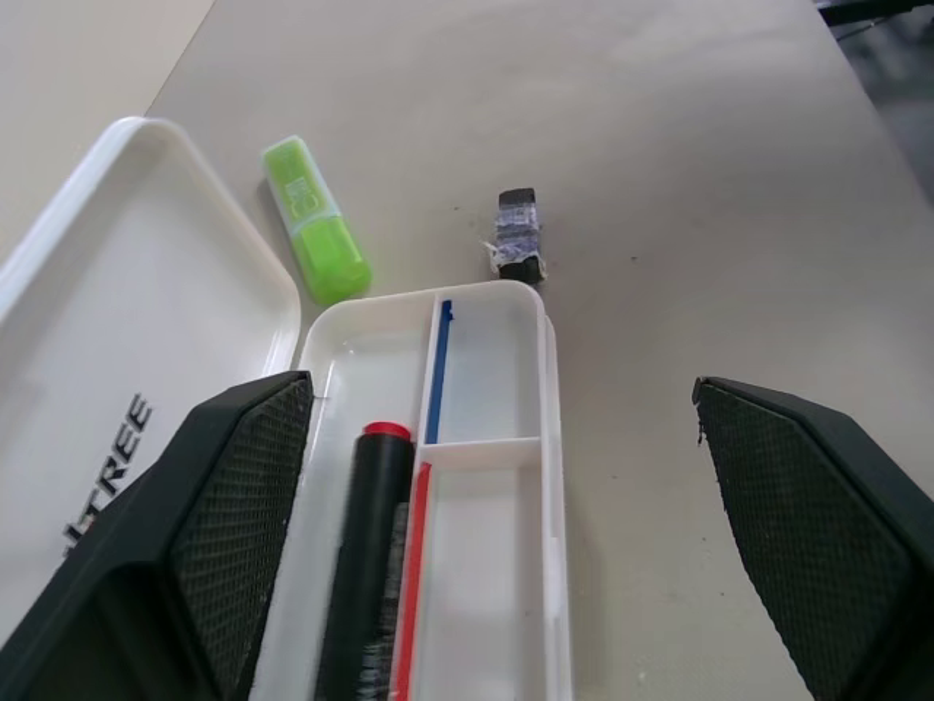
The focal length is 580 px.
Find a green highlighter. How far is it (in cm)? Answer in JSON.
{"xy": [336, 270], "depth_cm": 25.9}
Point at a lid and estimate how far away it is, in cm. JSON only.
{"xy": [98, 273], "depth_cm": 16.4}
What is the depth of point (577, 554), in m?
0.192
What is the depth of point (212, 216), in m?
0.213
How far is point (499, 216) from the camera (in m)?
0.266
